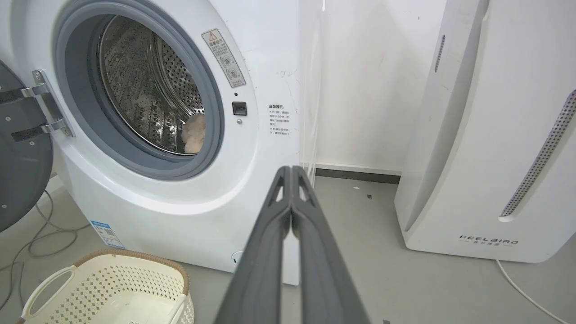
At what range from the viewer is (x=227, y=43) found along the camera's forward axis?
305mm

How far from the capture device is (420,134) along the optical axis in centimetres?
58.8

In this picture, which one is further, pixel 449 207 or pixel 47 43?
pixel 449 207

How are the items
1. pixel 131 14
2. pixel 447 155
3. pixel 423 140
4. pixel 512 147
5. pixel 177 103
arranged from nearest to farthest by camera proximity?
pixel 131 14
pixel 512 147
pixel 447 155
pixel 423 140
pixel 177 103

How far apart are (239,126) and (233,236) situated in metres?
0.268

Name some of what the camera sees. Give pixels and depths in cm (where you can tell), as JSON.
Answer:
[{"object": "plush toy", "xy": [194, 133], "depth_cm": 63.1}, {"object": "white cord", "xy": [522, 290]}]

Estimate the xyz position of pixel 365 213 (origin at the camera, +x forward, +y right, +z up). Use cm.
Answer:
(79.5, 28.3, -19.3)

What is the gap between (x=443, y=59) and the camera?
1.553ft

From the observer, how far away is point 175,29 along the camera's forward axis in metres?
0.310

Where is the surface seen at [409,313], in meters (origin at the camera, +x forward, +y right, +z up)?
(0.521, 0.296, -0.370)

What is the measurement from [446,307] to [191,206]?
0.658 m

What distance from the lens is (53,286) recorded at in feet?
1.906

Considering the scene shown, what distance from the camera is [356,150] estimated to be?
88.4 centimetres

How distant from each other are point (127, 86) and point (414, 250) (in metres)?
0.905

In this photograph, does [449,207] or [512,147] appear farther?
[449,207]

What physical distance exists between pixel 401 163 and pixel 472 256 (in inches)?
14.68

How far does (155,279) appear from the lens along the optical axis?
0.529m

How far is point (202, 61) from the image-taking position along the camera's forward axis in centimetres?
33.1
